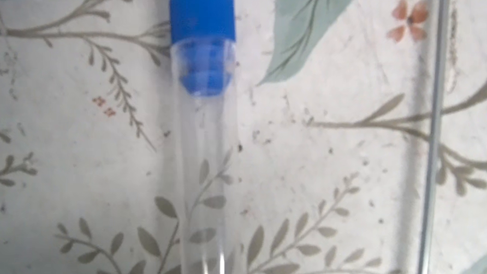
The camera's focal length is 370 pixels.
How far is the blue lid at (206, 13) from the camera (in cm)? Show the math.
Real size ≈ 1.5 cm
Edges: (169, 16), (233, 12)
Apparent size = √((233 − 169)² + (16 − 12)²) = 64 px
Distance from the camera = focal length × real size / apparent size = 370 × 1.5 / 64 = 8.7 cm
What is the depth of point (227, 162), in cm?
9.3
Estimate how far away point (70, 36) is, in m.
0.095
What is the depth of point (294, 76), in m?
0.095
